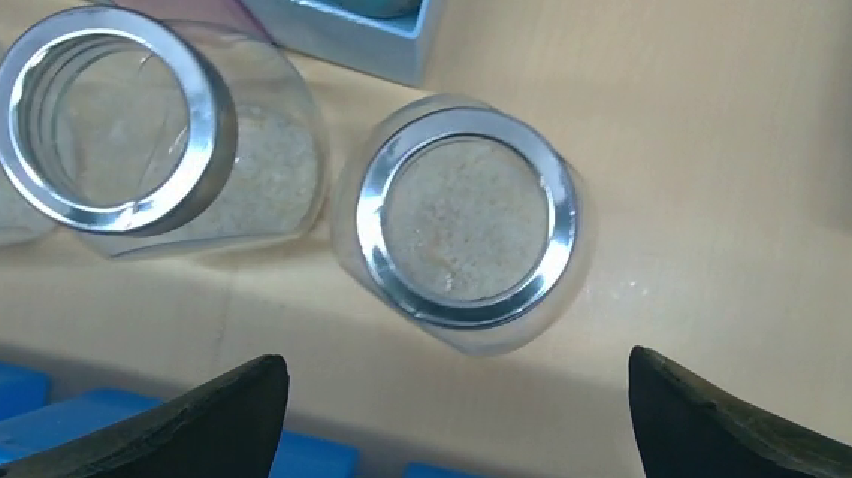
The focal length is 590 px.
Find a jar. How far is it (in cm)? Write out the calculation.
Pixel: (153, 135)
Edges: (160, 23), (160, 251)
Size in pixels = 251 - 23 = 228 px
Actual size: about 7.2 cm
Distance from the camera = focal length * actual size / size in pixels = 590 * 7.2 / 228 = 18.6 cm
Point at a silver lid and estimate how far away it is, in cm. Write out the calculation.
Pixel: (79, 36)
Edges: (116, 8), (116, 232)
Size in pixels = 232 - 8 = 224 px
Actual size: about 6.6 cm
Distance from the camera = focal length * actual size / size in pixels = 590 * 6.6 / 224 = 17.4 cm
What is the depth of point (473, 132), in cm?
17.9
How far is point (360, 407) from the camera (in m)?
0.28
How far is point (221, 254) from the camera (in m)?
0.28
